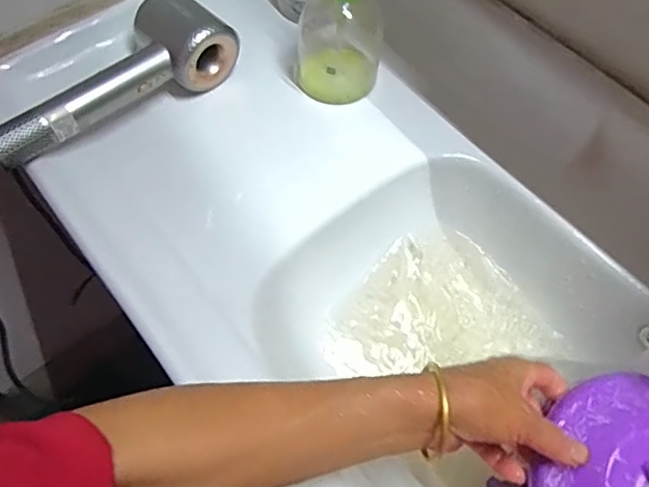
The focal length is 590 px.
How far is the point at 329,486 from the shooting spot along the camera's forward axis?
1.408ft

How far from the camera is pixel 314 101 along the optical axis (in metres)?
0.611

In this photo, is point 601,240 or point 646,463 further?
point 601,240

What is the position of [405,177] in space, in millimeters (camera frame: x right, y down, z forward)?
(83, -68, 595)

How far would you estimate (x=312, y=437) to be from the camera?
0.357 m

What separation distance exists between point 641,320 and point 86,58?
59.6 cm

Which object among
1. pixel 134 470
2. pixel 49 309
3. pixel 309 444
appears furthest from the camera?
pixel 49 309

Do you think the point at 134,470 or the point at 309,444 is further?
the point at 309,444

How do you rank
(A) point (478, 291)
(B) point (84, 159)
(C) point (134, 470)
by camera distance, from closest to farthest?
(C) point (134, 470) < (B) point (84, 159) < (A) point (478, 291)

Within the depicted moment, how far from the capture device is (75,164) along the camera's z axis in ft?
1.809

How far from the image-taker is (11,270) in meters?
0.875

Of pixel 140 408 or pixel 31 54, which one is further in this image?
pixel 31 54

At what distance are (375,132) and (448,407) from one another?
0.322m

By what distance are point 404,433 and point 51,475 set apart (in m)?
0.198

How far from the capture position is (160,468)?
1.037 ft

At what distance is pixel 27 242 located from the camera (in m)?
0.889

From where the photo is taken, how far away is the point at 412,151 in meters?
0.599

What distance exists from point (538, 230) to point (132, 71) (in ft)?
1.382

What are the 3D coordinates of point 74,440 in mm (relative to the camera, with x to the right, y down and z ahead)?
(-123, 96, 299)

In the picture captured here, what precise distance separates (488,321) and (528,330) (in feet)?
0.134

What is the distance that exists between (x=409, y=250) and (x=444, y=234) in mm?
48

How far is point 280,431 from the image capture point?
1.136 ft

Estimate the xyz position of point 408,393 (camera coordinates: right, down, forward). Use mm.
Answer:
(52, 91, 370)
